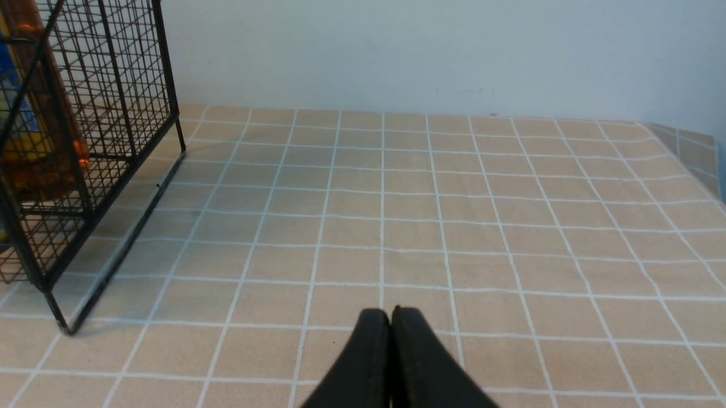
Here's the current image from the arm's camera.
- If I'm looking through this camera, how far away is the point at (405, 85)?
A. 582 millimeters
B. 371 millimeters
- A.
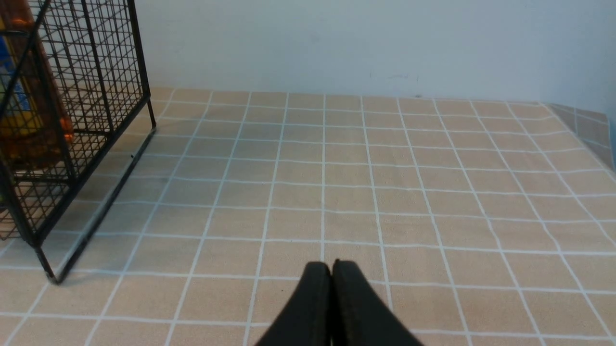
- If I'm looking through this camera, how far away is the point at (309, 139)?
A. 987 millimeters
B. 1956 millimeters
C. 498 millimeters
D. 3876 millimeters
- C.
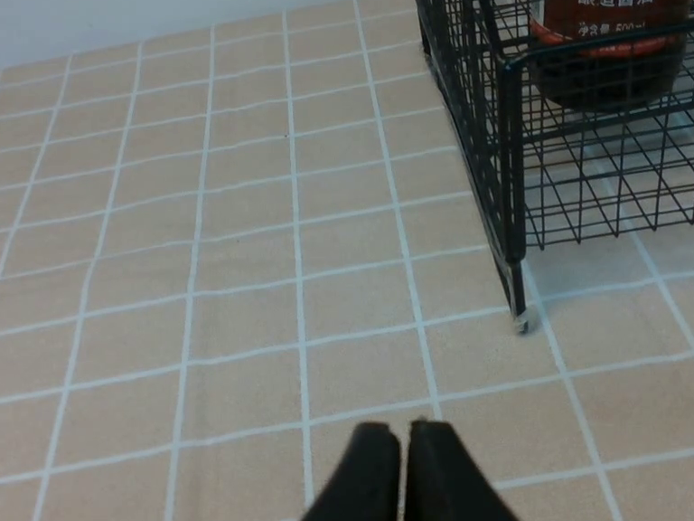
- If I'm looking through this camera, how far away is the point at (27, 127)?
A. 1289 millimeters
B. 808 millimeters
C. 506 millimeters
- C.
